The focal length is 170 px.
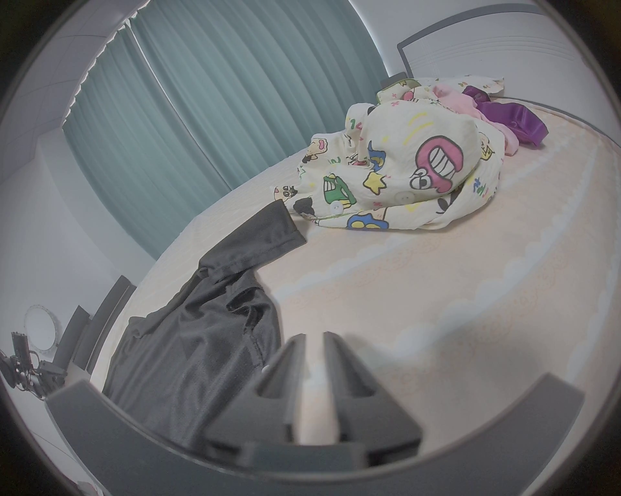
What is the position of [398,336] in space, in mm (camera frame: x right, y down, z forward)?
(51, 51, 82)

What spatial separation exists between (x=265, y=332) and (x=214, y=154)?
5.297 ft

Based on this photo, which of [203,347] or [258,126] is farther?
[258,126]

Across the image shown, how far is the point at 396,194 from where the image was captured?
116 millimetres

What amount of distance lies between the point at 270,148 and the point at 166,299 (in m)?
1.362

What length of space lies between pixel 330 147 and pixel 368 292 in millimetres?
190

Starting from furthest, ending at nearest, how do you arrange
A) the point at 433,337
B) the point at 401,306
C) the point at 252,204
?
the point at 252,204 → the point at 401,306 → the point at 433,337

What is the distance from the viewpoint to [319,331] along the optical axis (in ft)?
0.354

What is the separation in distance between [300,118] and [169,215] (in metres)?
1.665

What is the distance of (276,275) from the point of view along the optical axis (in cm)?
17.3

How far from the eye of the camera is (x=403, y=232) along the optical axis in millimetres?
134

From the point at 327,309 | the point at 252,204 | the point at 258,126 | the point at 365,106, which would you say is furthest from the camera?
the point at 258,126

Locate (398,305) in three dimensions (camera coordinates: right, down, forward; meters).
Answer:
(0.056, 0.036, 0.095)

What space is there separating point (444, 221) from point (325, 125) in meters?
1.466

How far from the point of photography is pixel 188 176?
4.238ft

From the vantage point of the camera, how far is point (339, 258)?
14.9 cm

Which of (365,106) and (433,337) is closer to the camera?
(433,337)

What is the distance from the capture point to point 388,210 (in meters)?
0.128

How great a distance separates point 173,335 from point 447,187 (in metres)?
0.339

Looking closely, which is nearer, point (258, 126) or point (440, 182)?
point (440, 182)

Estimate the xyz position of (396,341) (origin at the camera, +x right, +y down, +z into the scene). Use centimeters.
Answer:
(4.9, 5.3, 8.1)

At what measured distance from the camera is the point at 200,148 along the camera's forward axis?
1161 mm

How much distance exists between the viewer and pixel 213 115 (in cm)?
102.0
